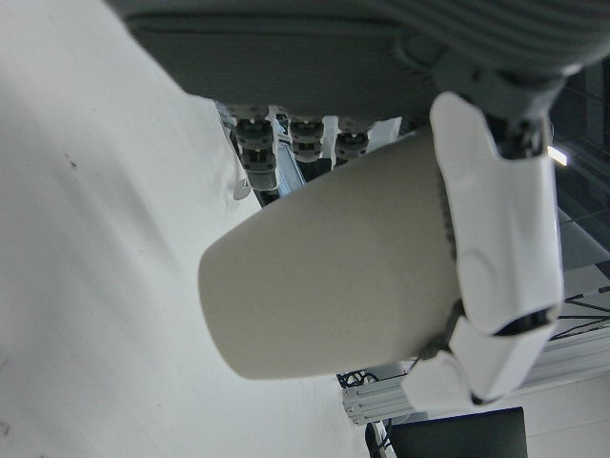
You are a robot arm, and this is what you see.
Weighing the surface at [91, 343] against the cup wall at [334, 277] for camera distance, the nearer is the cup wall at [334, 277].
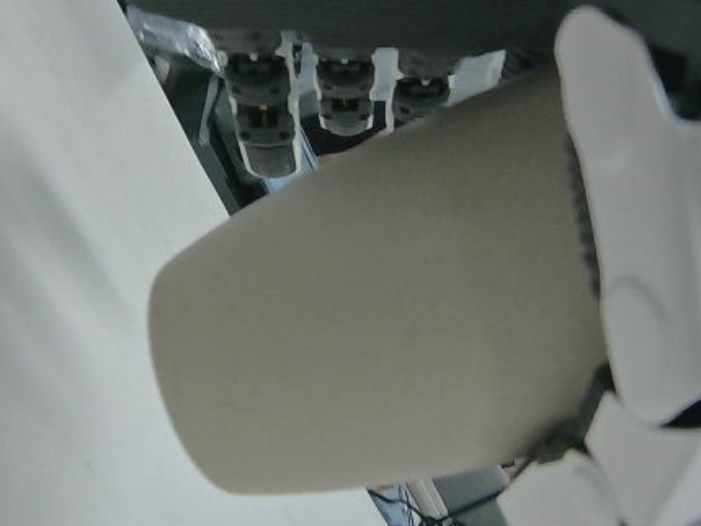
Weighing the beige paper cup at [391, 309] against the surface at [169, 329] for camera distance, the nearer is the beige paper cup at [391, 309].
